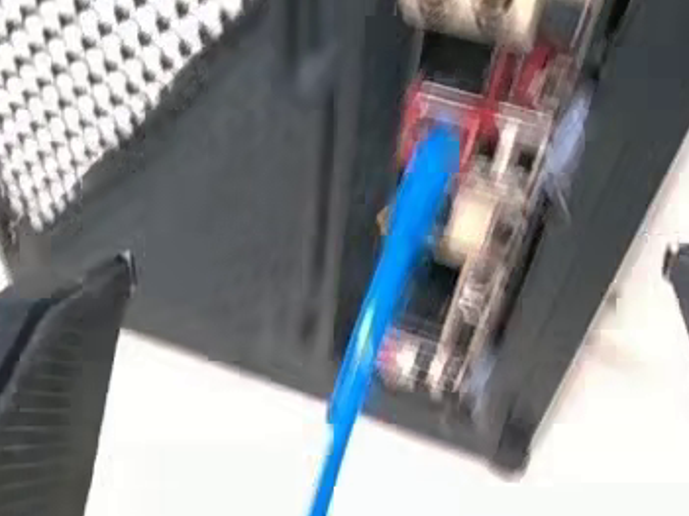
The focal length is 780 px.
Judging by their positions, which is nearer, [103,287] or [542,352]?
[103,287]

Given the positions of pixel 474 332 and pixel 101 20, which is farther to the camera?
pixel 474 332

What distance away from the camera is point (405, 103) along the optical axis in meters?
0.169

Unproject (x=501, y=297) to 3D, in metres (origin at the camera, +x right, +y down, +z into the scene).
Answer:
(0.041, 0.010, 0.205)

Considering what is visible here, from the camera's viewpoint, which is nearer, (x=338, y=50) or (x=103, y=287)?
(x=103, y=287)

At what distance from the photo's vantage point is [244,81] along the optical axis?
175 mm

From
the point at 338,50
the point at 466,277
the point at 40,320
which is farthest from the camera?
the point at 466,277

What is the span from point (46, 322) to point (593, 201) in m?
0.131

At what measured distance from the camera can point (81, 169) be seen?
0.707 ft

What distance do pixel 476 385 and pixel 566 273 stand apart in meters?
0.056

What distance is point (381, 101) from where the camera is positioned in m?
0.169

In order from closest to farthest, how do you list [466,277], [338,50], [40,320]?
[40,320] → [338,50] → [466,277]

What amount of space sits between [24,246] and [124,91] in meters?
0.085

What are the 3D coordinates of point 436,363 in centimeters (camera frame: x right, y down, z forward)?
(2.7, 3.1, 23.3)

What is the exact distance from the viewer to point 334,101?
0.563 ft

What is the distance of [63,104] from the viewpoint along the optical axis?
199mm

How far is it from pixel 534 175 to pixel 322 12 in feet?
0.196

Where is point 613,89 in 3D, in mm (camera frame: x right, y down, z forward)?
(53, -34, 153)

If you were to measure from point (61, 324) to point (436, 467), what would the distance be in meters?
0.198

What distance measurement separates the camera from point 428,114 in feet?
0.558

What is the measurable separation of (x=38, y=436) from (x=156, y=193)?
0.149 metres

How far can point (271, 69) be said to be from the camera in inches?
6.69

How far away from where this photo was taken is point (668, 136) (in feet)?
0.521
